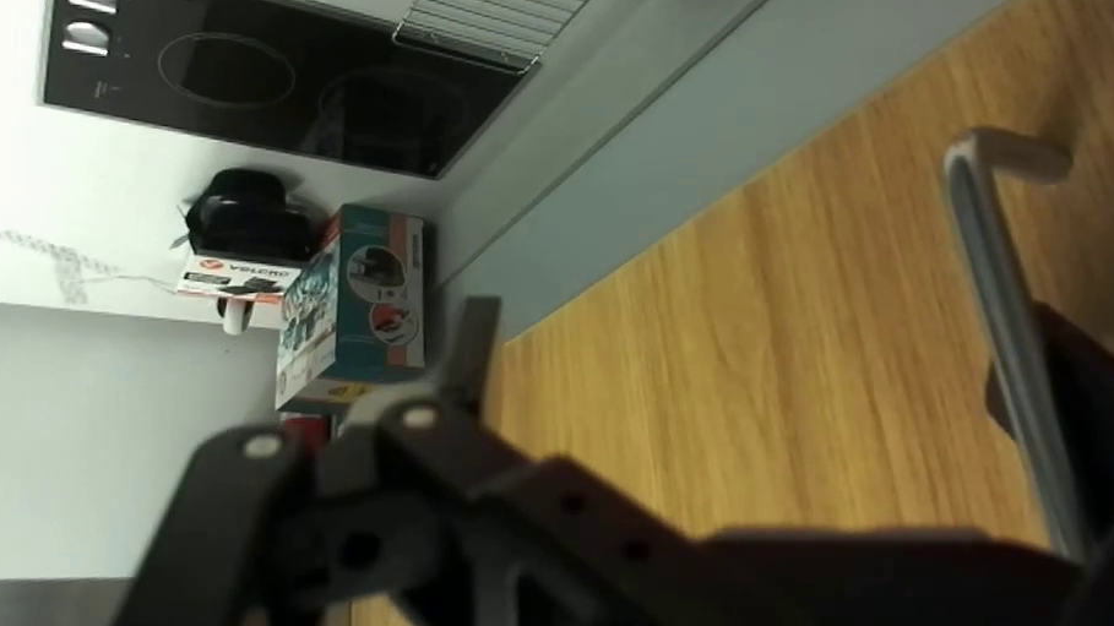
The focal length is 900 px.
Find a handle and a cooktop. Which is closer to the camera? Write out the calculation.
Handle: at (987, 148), depth ≈ 15.1 cm
Cooktop: at (208, 59), depth ≈ 98.2 cm
Comparison: 15.1 < 98.2
Closer to the camera: handle
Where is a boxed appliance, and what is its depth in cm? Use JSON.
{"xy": [349, 344], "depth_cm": 123.7}
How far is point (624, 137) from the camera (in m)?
0.989
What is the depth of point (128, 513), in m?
1.567
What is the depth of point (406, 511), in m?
0.111
